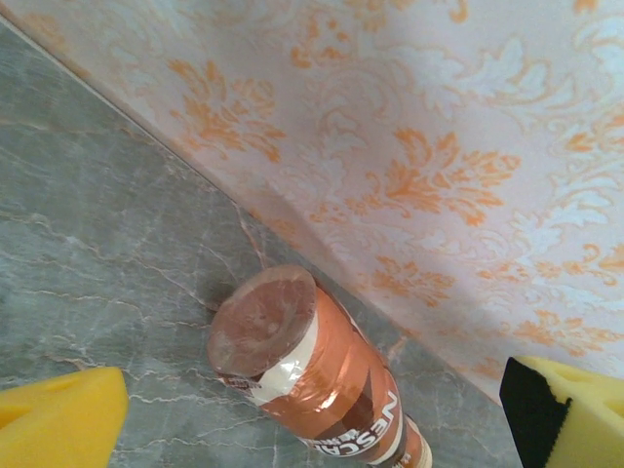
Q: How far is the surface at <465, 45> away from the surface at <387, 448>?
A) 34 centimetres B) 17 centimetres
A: B
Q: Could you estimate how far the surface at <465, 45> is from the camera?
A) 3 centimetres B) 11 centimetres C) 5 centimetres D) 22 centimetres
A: B
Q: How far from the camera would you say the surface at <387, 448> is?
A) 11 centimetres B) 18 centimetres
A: B
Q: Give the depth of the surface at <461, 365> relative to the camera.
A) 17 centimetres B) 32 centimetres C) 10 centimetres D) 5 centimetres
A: B
